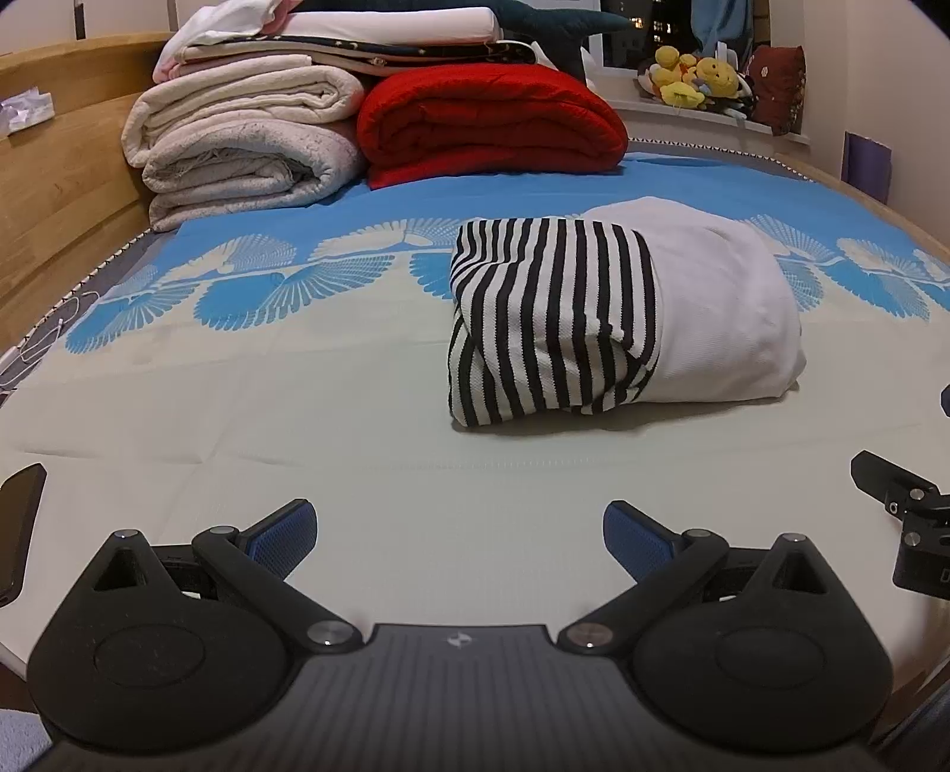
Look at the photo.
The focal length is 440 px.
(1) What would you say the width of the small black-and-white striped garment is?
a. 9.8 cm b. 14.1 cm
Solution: b. 14.1 cm
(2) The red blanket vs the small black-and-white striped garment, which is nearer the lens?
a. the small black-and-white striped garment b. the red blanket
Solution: a. the small black-and-white striped garment
